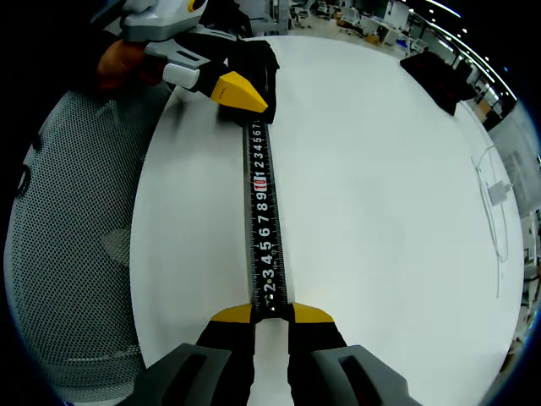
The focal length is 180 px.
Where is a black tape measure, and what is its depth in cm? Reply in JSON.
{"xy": [269, 293], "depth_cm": 10.8}
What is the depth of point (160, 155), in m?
0.17
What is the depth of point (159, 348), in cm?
11.0
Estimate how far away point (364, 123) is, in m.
0.18
